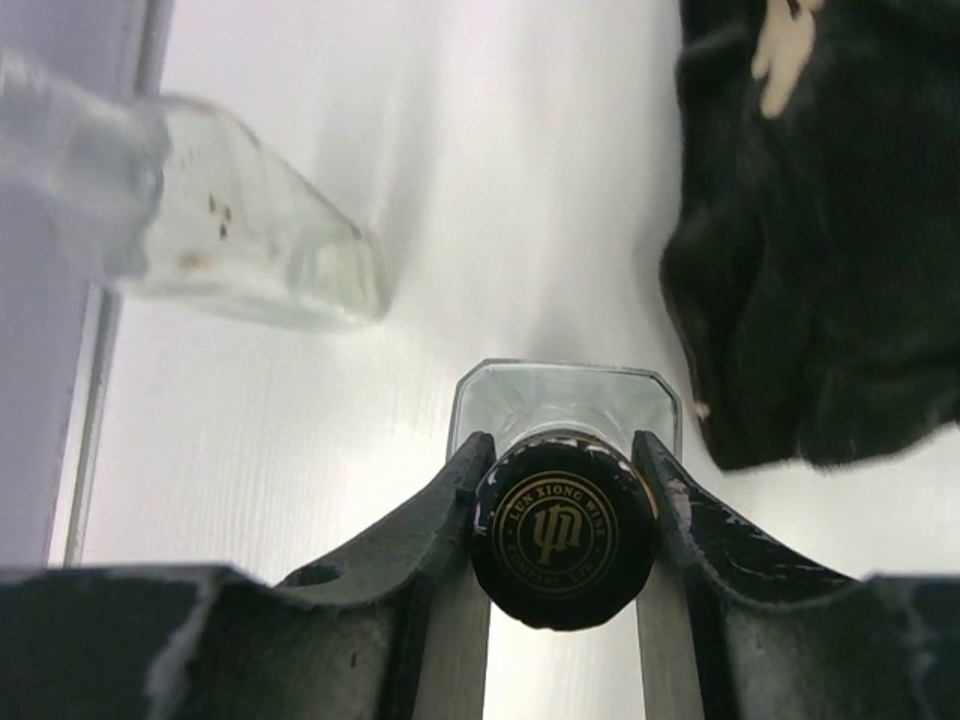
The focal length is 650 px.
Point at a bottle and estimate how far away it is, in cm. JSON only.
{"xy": [195, 224], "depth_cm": 18.0}
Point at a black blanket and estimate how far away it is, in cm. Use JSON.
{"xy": [932, 255], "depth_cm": 22.5}
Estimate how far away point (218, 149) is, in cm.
18.8
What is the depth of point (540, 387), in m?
0.181
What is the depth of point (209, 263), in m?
0.190
